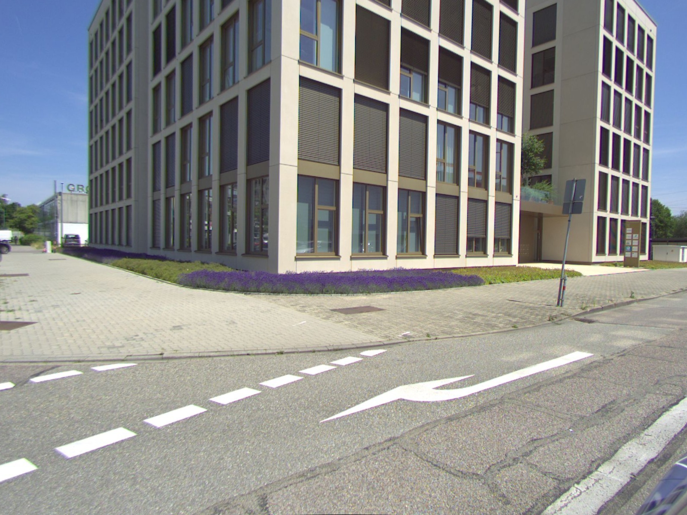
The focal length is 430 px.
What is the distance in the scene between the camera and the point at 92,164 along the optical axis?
4374 cm

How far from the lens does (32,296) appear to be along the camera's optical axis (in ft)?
35.3

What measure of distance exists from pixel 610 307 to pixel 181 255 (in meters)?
19.9

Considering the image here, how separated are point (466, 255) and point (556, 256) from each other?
17.6 meters

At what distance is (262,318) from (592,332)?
6.63 metres

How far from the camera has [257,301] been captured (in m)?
10.7

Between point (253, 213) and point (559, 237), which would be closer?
point (253, 213)

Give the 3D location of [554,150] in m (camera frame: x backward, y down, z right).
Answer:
(-35.88, -8.72, 17.91)

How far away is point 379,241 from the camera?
19343 millimetres

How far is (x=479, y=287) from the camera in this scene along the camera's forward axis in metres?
15.6

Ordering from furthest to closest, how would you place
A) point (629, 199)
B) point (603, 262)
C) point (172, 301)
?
1. point (629, 199)
2. point (603, 262)
3. point (172, 301)

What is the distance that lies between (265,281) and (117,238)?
95.2 feet

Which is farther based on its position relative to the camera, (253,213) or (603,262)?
(603,262)

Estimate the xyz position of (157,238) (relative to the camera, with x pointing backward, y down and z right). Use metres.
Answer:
(-27.23, -1.18, -11.83)

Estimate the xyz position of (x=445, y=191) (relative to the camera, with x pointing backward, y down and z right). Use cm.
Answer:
(-2152, -322, 520)

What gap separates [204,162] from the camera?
21.8 meters

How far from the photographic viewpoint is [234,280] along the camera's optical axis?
40.1 ft

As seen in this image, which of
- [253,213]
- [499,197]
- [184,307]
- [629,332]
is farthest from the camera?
[499,197]

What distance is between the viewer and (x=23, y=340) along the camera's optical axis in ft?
22.0

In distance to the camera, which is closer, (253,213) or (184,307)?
(184,307)

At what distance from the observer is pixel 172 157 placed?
81.6 feet

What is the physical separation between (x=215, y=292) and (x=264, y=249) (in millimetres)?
5485

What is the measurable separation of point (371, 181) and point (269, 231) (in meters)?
5.09
